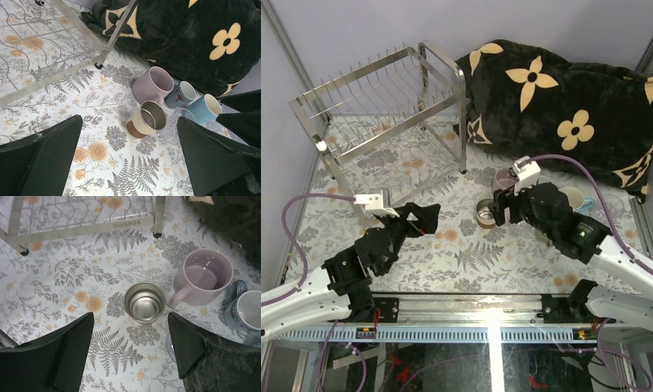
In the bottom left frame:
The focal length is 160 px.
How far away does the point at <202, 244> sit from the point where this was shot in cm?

40.6

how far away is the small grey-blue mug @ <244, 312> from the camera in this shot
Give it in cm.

33.4

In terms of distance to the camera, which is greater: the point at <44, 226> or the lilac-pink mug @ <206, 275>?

point at <44, 226>

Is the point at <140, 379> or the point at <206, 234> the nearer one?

point at <140, 379>

